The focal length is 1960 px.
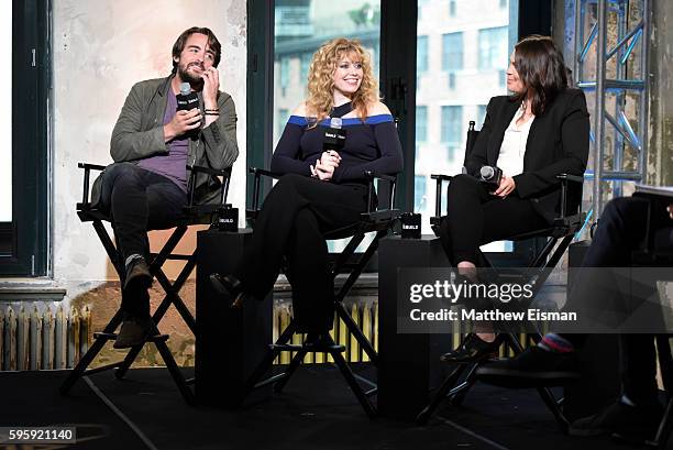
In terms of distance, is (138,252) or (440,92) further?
(440,92)

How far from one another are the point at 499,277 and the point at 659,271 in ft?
3.61

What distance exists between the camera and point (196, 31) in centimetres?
853

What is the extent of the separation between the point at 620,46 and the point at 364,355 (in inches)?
82.0

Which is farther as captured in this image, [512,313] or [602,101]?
[602,101]

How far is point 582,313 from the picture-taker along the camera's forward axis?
6.09 metres

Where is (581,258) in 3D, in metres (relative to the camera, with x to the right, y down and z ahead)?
(0.89, 0.12, 7.12)

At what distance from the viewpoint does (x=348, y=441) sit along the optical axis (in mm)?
6629

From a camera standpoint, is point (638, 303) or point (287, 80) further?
point (287, 80)

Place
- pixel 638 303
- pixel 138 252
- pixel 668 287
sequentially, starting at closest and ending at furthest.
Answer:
pixel 638 303, pixel 138 252, pixel 668 287

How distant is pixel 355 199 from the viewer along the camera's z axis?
7712mm

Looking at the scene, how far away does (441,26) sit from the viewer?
10.5 metres

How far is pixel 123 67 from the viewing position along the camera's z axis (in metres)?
9.47

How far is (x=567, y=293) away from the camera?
7011mm

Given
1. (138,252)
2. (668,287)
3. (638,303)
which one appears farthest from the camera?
(668,287)

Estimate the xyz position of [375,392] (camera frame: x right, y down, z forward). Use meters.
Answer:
(0.16, 0.69, 8.05)

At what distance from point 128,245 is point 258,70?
2.54 meters

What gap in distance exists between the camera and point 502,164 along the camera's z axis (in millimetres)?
7790

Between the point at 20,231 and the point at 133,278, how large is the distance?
2306 mm

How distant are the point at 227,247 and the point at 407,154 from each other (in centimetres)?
292

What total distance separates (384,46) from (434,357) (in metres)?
2.75

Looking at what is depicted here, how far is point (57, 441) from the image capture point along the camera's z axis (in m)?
6.44

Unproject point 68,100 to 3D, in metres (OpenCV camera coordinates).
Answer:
(-1.29, -0.60, 9.40)
